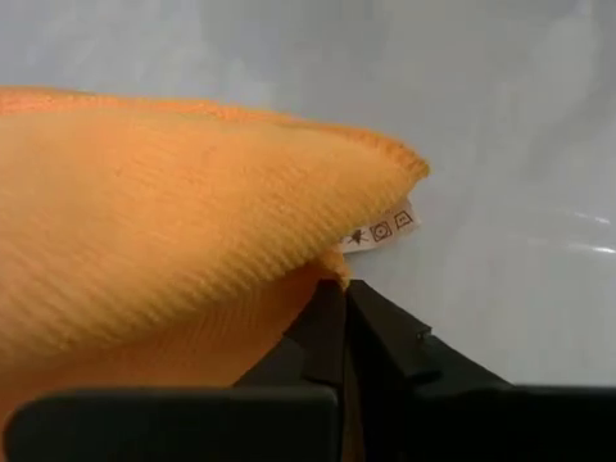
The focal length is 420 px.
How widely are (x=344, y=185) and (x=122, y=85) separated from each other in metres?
0.088

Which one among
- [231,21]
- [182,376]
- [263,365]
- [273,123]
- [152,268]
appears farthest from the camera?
[231,21]

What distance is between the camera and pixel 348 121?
0.145 m

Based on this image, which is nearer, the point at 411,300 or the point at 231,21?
the point at 411,300

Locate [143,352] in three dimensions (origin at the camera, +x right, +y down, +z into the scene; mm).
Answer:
(-41, 31, 104)

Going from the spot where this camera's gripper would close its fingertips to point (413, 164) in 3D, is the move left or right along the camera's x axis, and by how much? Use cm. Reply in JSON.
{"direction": "right", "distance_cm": 2.1}

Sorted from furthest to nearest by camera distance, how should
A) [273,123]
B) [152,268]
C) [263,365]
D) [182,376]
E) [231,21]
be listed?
[231,21] → [273,123] → [182,376] → [152,268] → [263,365]

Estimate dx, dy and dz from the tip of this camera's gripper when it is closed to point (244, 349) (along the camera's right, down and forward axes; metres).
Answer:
(-0.026, 0.011, 0.001)

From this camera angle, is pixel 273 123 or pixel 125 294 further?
pixel 273 123

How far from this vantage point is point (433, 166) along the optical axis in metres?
0.143

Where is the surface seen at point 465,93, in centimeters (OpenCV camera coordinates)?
(6.0, -5.2, 15.8)

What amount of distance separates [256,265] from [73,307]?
0.122 feet

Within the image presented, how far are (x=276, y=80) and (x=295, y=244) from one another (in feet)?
0.252

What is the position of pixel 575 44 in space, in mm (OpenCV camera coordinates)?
(114, -80, 177)

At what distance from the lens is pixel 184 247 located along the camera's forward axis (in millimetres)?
87

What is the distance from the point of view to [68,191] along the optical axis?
8.8 centimetres

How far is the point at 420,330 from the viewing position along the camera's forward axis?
0.077 meters

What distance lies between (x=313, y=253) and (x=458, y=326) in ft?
0.173

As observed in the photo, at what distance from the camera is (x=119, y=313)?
0.273 feet

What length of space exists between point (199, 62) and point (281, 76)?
0.029 metres

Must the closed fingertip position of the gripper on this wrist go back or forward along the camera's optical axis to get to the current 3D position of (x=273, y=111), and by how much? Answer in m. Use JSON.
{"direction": "forward", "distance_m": 0.033}

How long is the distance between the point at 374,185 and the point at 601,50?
0.145m

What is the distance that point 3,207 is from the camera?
0.275ft

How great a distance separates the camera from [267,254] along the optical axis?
0.094m

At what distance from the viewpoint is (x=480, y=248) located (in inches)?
5.26

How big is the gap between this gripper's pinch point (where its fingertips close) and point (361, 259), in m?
0.022

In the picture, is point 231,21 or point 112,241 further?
point 231,21
